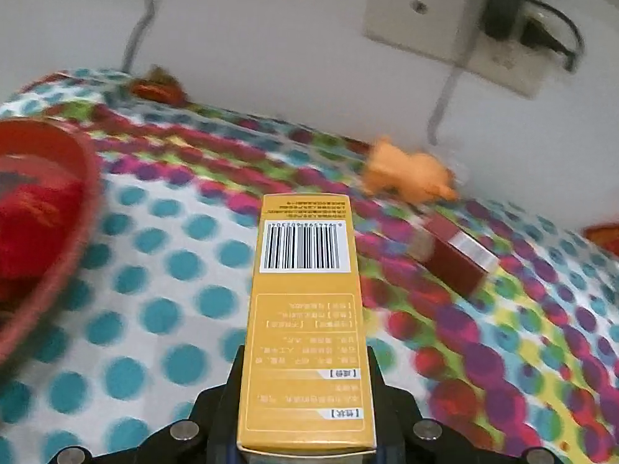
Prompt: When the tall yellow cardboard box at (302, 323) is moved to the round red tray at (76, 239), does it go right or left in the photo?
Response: left

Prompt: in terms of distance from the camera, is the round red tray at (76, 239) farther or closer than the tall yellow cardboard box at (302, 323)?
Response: farther

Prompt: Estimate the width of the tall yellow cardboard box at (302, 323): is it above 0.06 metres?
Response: no

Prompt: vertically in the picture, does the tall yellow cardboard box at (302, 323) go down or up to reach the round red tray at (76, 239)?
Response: up

